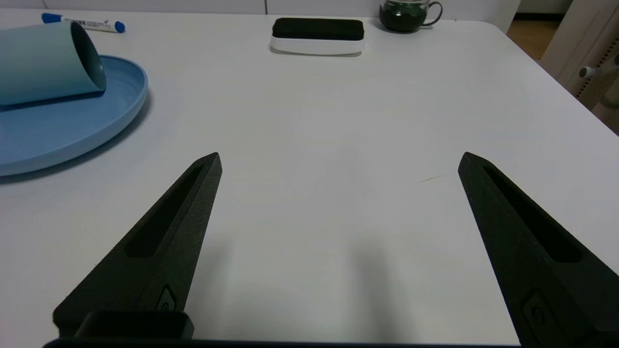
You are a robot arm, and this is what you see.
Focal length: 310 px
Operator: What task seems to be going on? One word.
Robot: Placing
Operator: Which lies at the greater depth: the plate located at (67,126) or the spot at pixel (422,239)?
Robot: It would be the plate located at (67,126).
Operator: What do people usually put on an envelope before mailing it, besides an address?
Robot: A postage stamp
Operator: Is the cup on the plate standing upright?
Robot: No, the cup on the plate is lying on its side.
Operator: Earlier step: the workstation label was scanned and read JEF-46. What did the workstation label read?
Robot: JEF-46
Operator: Let me check the distance from the cup located at (44,63) to the spot at pixel (480,45). In m, please.
Robot: It comes to 0.552 metres.
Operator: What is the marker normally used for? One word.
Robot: Writing
Operator: In this image, which is closer: the cup located at (44,63) or the spot at pixel (480,45)?
Robot: The cup located at (44,63) is nearer the lens.
